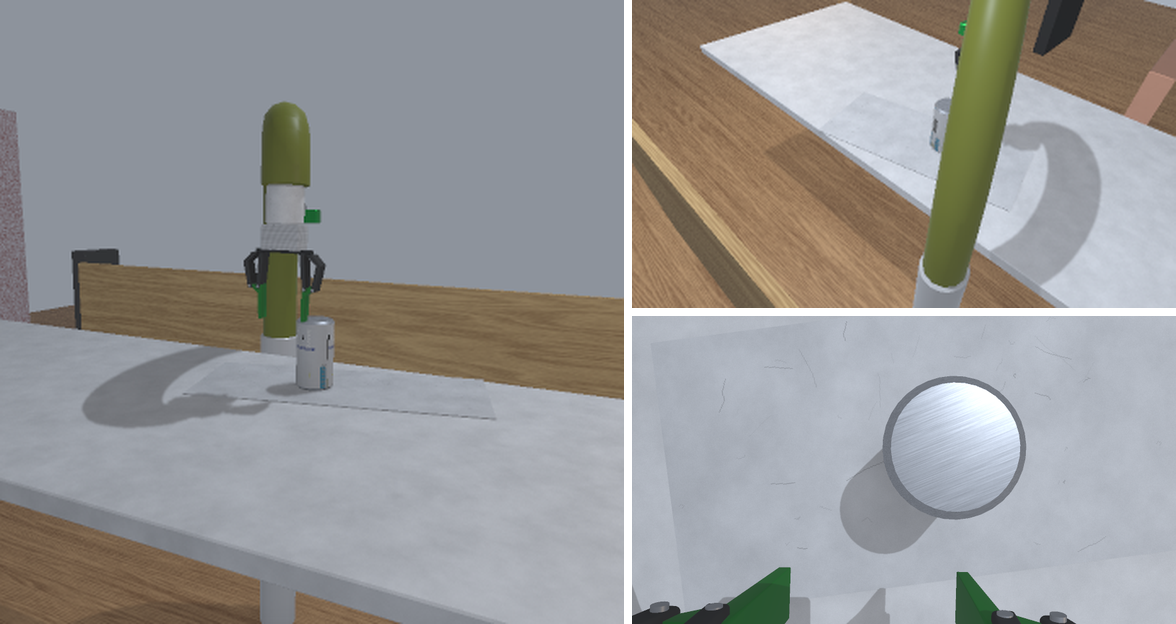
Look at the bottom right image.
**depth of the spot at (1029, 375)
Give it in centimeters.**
~28.4 cm

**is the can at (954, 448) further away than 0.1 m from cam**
yes

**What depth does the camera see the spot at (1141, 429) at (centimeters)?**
~28.4 cm

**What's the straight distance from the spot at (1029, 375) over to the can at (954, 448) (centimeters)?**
~15.8 cm

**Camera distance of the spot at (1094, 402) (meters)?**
~0.284 m

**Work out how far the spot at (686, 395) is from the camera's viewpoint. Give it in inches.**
~11.2 in

